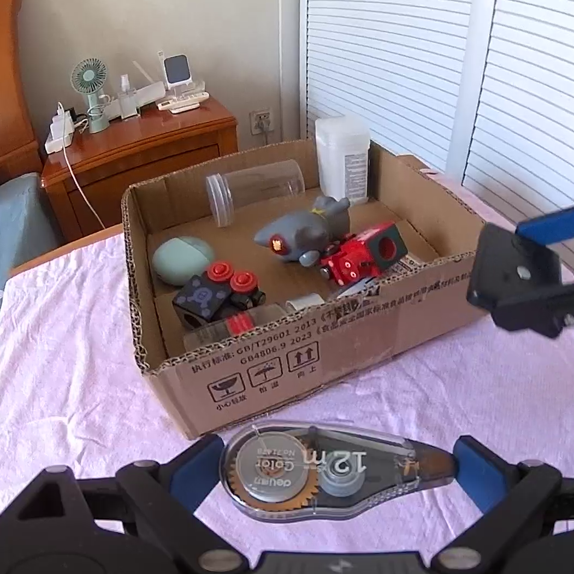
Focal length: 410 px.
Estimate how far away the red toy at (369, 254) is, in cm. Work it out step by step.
Real span: about 6.3 cm
Opposite edges: (325, 273), (402, 240)
Apparent span = sqrt((402 - 325)^2 + (273 - 240)^2) = 84 px
Distance from the camera = focal length * real span / apparent span = 410 * 6.3 / 84 = 30.8 cm
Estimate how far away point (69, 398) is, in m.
0.263
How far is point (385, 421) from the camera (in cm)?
26.3
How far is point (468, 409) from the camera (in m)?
0.270
